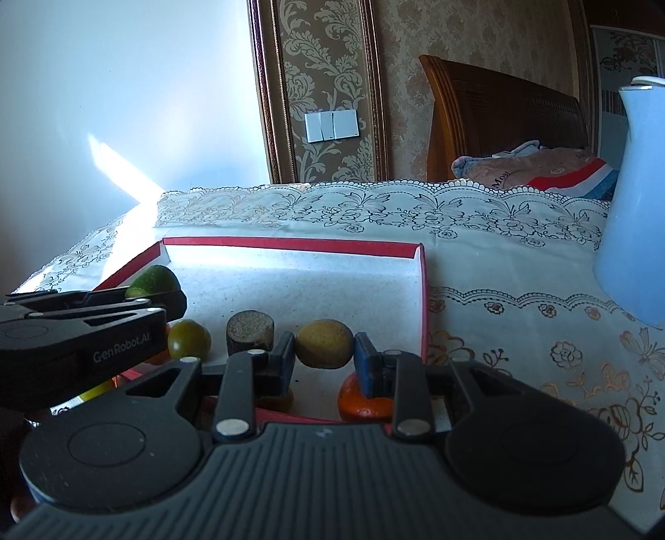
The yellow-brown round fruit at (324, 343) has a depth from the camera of 0.133 m.
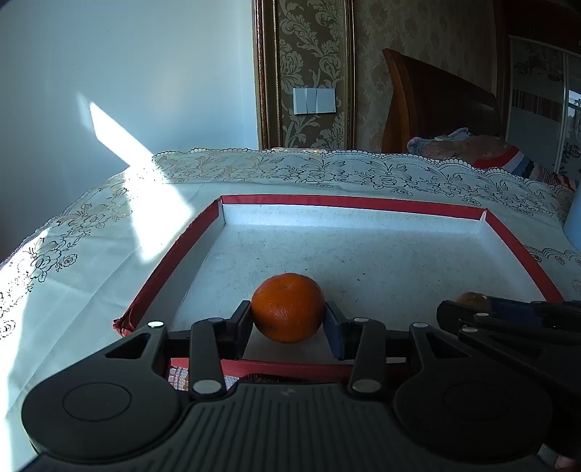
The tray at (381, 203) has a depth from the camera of 0.274 m.
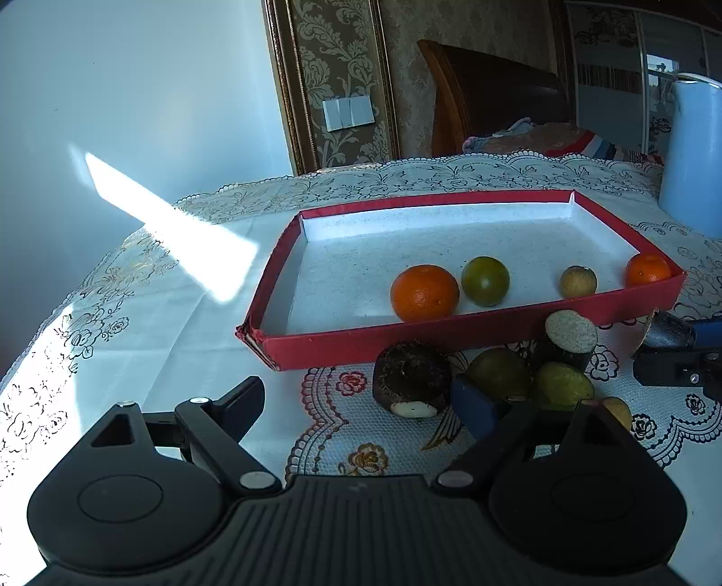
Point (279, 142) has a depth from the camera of 0.777 m.
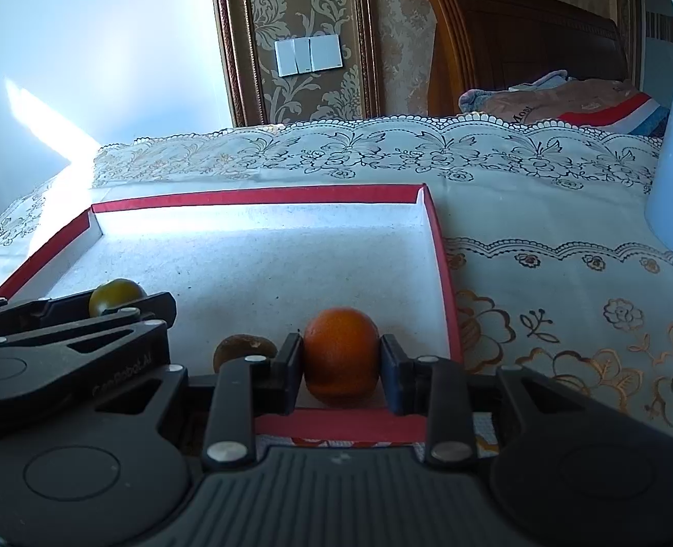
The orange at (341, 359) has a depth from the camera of 0.126 m.
